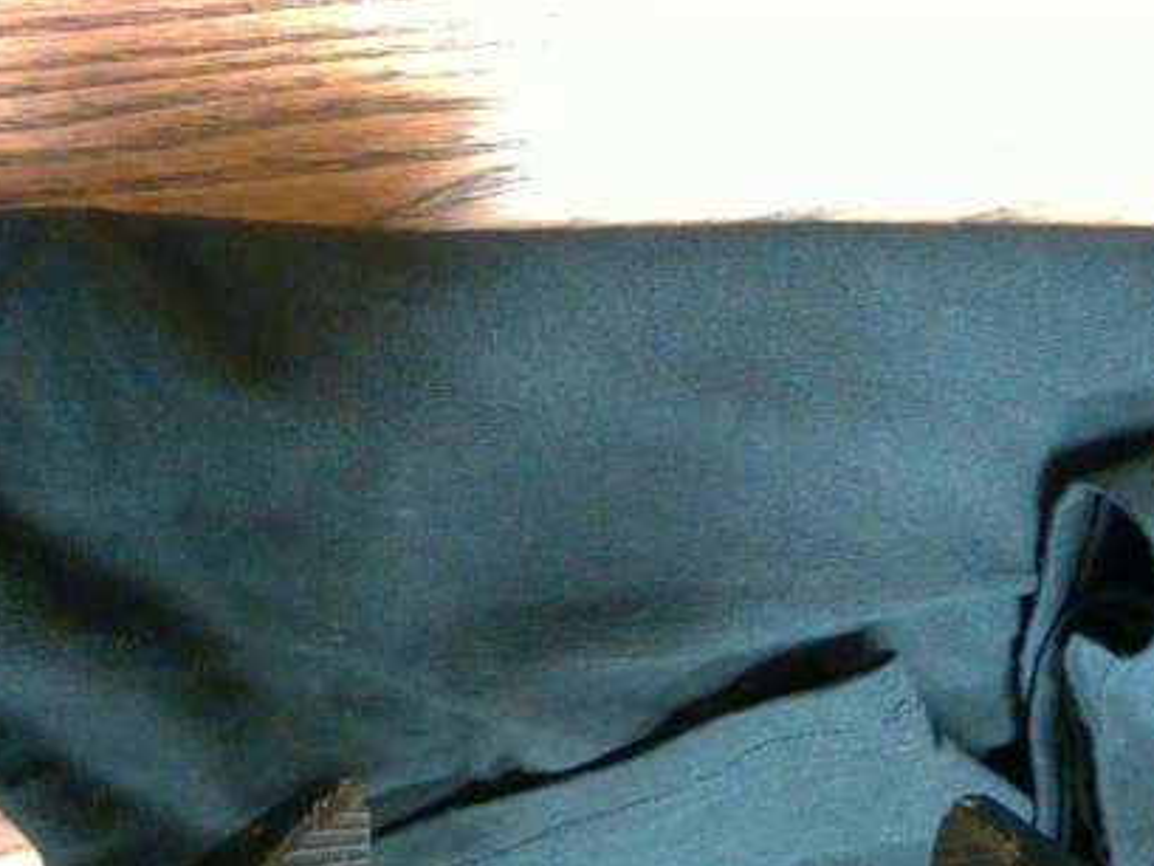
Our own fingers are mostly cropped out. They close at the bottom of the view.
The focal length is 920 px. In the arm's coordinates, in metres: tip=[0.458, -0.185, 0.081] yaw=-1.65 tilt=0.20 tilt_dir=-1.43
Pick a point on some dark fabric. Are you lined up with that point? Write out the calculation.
Dark fabric: at (526, 526)
Where the gripper would land: (566, 500)
Offset right in the image ≈ -0.008 m
Offset up in the image ≈ -0.005 m
Image right, in the arm's axes = (cos(yaw), sin(yaw)) = (cos(-1.65), sin(-1.65)) = (-0.079, -0.997)
Image up, in the arm's axes = (-sin(yaw), cos(yaw)) = (0.997, -0.079)
Move = offset right · image right + offset up · image up = -0.008 · (-0.079, -0.997) + (-0.005) · (0.997, -0.079) = (-0.004, 0.008) m
Target = tip + move = (0.458, -0.185) + (-0.004, 0.008) = (0.454, -0.177) m
Length of the move = √((-0.004)² + 0.008²) = 0.009 m
Lined up (within 0.02 m)? 0.009 < 0.02, so yes
